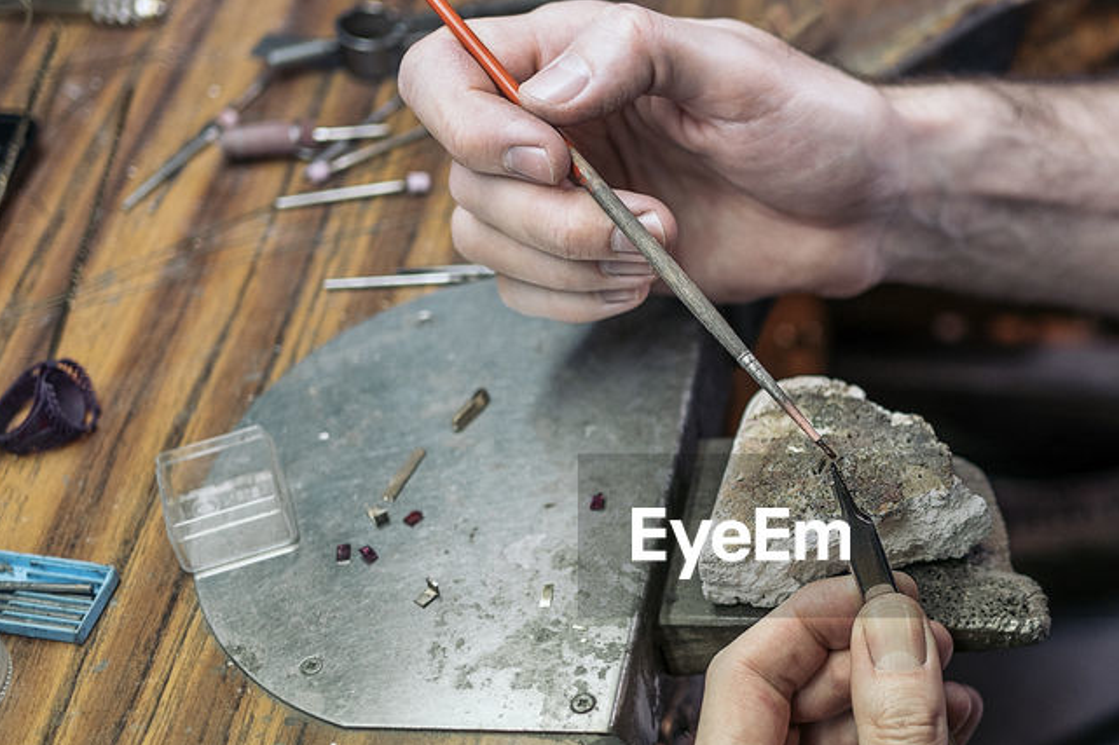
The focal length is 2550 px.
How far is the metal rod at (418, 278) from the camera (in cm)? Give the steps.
Opposite edges: (323, 288), (491, 271)
Actual span across the view ≈ 5.0 cm
Span in the image = √((491 - 323)² + (288 - 271)²) = 169 px
Distance = focal length × actual span / span in the image = 2550 × 5.0 / 169 = 75.4 cm
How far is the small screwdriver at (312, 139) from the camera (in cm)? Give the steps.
Opposite edges: (217, 144), (389, 128)
Actual span across the view ≈ 5.4 cm
Span in the image = √((389 - 217)² + (144 - 128)²) = 173 px
Distance = focal length × actual span / span in the image = 2550 × 5.4 / 173 = 79.6 cm
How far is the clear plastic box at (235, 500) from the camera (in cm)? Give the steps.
Opposite edges: (205, 439), (241, 566)
Actual span across the view ≈ 3.6 cm
Span in the image = √((241 - 205)² + (566 - 439)²) = 132 px
Distance = focal length × actual span / span in the image = 2550 × 3.6 / 132 = 69.5 cm
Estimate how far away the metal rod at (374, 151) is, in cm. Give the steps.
Opposite edges: (305, 177), (423, 127)
Actual span across the view ≈ 4.1 cm
Span in the image = √((423 - 305)² + (177 - 127)²) = 128 px
Distance = focal length × actual span / span in the image = 2550 × 4.1 / 128 = 81.7 cm
